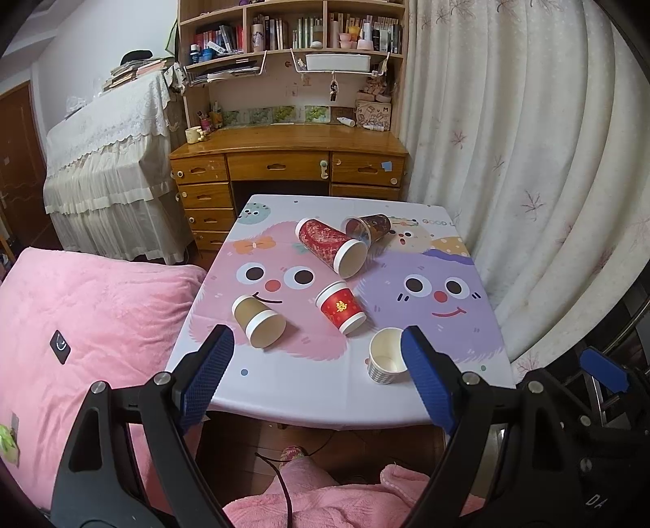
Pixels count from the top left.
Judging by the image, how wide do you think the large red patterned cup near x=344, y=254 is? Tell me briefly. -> The large red patterned cup near x=344, y=254: about 8.4 cm.
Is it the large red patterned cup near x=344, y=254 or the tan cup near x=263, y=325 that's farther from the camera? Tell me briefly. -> The large red patterned cup, I'd say.
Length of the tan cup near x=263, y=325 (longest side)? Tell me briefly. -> About 11.5 cm, I think.
